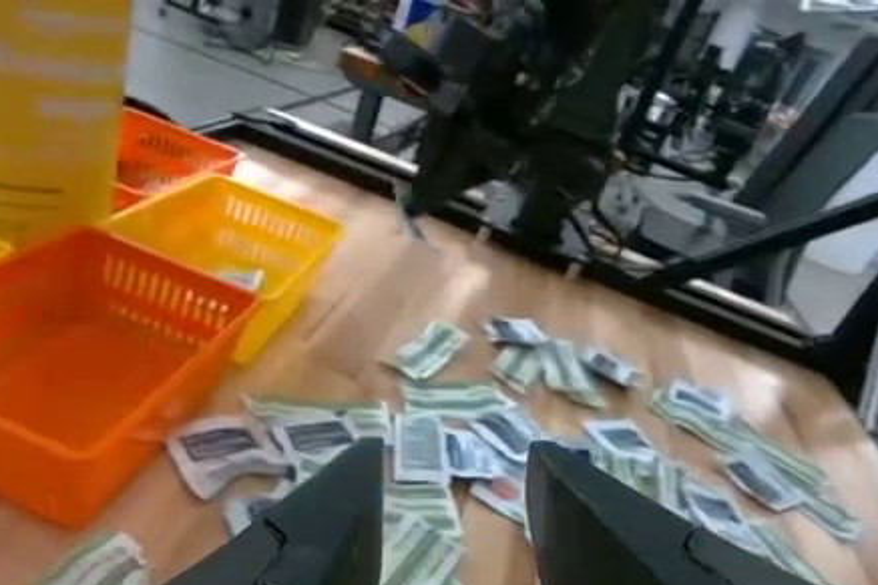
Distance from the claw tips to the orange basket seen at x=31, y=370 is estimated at 12.1 in.
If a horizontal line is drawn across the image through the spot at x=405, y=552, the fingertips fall above it.
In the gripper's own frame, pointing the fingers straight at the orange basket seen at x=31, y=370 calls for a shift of 8.1 in to the left and 2.5 in down.
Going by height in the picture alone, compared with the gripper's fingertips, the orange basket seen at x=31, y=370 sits higher.
